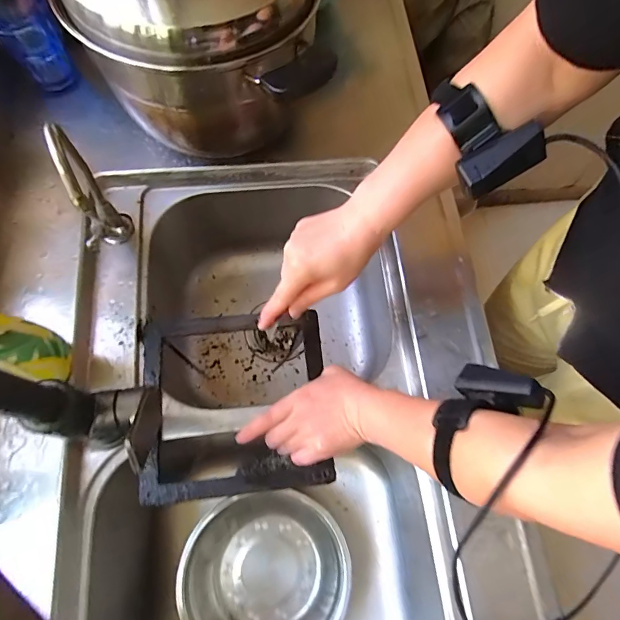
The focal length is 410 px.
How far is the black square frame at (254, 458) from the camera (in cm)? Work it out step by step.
Opposite edges: (136, 471), (335, 471)
True size ≈ 22.7 cm
Size in the image = 335 − 136 = 199 px
Distance = focal length × true size ÷ size in the image = 410 × 22.7 ÷ 199 = 46.8 cm
